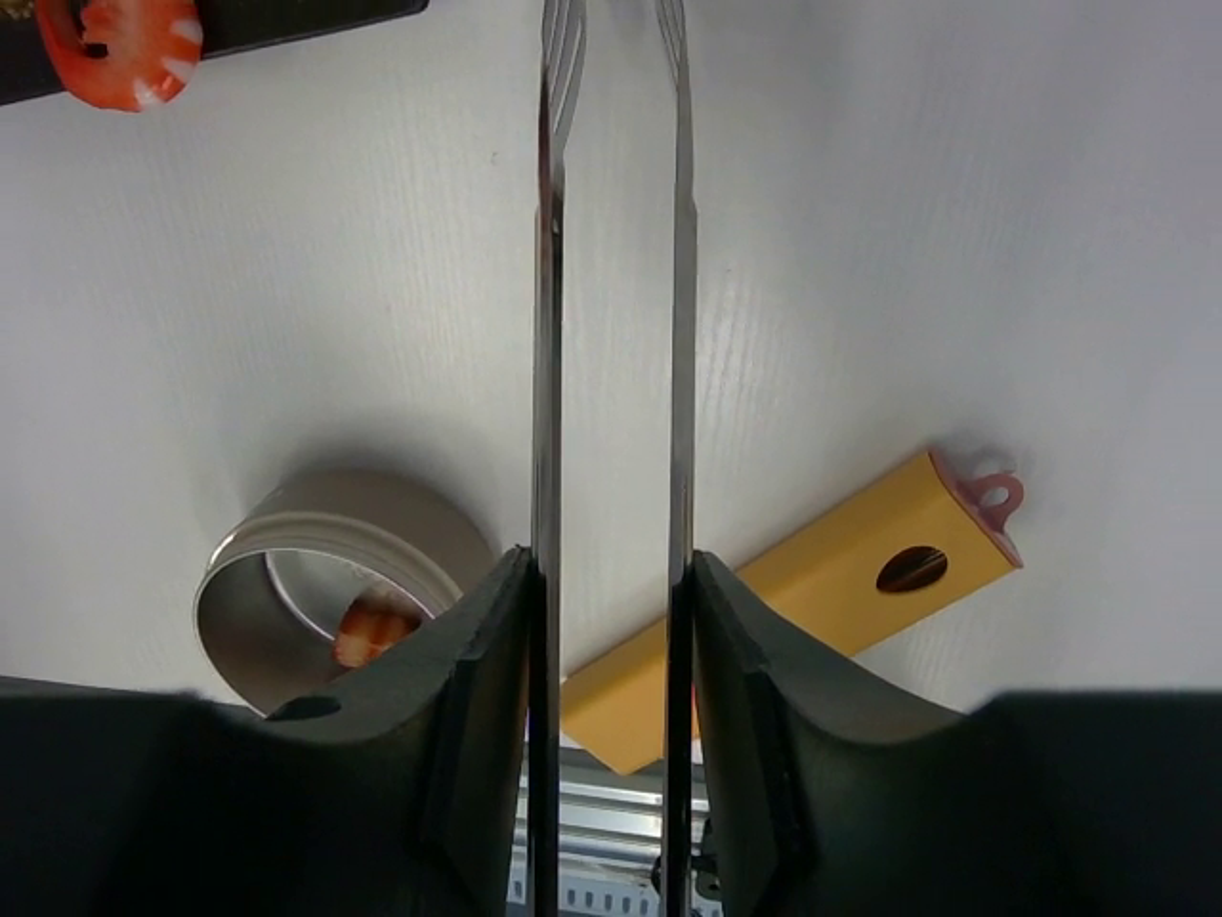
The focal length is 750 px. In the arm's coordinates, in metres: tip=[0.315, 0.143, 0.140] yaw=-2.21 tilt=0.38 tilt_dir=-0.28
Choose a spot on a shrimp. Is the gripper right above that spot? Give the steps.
Shrimp: at (134, 52)
Going straight down, the gripper lands at: (666, 338)
Gap right in the picture: about -0.144 m
Gap up in the picture: about 0.091 m
Picture right, in the arm's axes = (cos(yaw), sin(yaw)) = (cos(-2.21), sin(-2.21)) = (-0.597, -0.803)
Picture up, in the arm's axes = (-sin(yaw), cos(yaw)) = (0.803, -0.597)
Move = gap right * picture right + gap up * picture up = -0.144 * (-0.597, -0.803) + 0.091 * (0.803, -0.597) = (0.159, 0.061) m
Goal = tip + move = (0.315, 0.143) + (0.159, 0.061) = (0.474, 0.204) m
Length of the move = sqrt(0.159^2 + 0.061^2) = 0.170 m
Lined up (within 0.02 m)? 0.170 >= 0.02, so no
